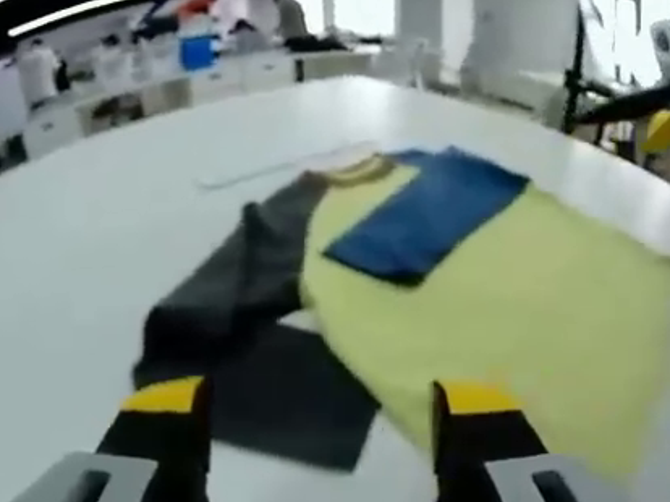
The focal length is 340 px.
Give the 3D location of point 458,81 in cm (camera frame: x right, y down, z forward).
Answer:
(142.7, -189.4, 338.9)

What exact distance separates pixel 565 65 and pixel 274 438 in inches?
192.13

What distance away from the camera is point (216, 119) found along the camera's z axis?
71.4 cm

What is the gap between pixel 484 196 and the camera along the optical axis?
37.4 centimetres

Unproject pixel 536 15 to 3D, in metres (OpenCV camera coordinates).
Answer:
(2.677, -2.995, 3.104)

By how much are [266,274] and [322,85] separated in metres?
0.916

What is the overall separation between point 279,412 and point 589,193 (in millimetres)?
492

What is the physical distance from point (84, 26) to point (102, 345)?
6.770 m

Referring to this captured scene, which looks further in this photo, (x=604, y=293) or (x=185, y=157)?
(x=185, y=157)

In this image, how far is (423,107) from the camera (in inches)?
29.47

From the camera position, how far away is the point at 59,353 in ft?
0.655

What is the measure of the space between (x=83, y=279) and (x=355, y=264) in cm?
26.4

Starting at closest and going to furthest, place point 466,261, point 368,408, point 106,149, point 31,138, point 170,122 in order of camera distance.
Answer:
point 368,408, point 466,261, point 106,149, point 170,122, point 31,138

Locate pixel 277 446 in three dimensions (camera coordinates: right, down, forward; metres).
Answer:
(-0.030, 0.106, 0.163)

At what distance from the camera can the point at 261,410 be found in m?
0.179

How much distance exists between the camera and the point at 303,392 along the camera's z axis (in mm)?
191

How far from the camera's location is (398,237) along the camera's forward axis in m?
0.310

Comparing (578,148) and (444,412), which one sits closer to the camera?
(444,412)

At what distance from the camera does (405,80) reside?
8.081 ft

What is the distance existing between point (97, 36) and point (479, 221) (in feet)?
22.154

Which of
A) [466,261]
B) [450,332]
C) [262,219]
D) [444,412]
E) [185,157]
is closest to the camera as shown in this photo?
[444,412]

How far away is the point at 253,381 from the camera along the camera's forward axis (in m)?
0.194

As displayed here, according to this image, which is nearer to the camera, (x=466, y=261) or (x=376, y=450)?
(x=376, y=450)
